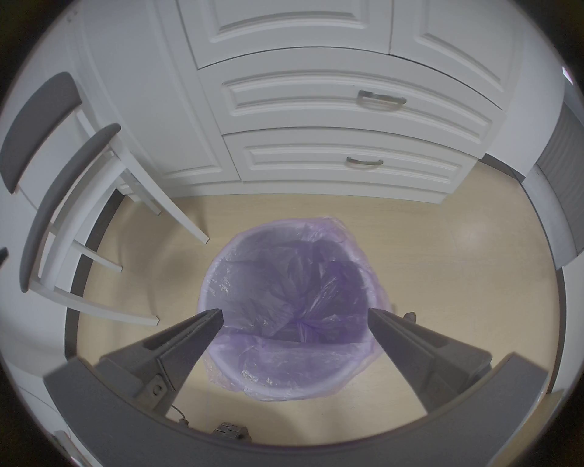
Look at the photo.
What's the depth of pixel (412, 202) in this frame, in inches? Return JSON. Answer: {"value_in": 20.5}
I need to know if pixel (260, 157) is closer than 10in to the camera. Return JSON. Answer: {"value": false}
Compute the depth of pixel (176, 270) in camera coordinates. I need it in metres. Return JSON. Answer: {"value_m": 0.470}
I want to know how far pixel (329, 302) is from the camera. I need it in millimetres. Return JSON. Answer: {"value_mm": 224}
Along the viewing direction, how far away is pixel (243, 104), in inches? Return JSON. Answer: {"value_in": 11.7}
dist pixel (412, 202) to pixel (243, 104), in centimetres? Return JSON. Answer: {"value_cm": 65.4}
